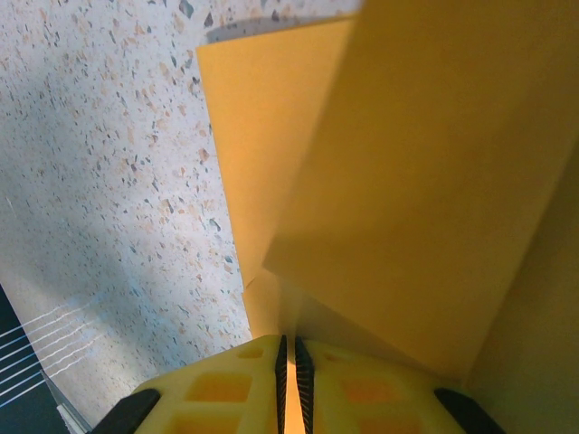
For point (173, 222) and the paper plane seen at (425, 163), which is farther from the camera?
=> point (173, 222)
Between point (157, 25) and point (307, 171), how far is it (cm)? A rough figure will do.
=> 5 centimetres
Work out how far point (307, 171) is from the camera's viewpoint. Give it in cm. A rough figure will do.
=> 7 centimetres
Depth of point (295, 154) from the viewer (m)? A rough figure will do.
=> 0.07 metres
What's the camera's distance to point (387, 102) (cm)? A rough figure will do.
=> 5 centimetres
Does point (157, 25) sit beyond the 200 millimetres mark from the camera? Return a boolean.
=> false
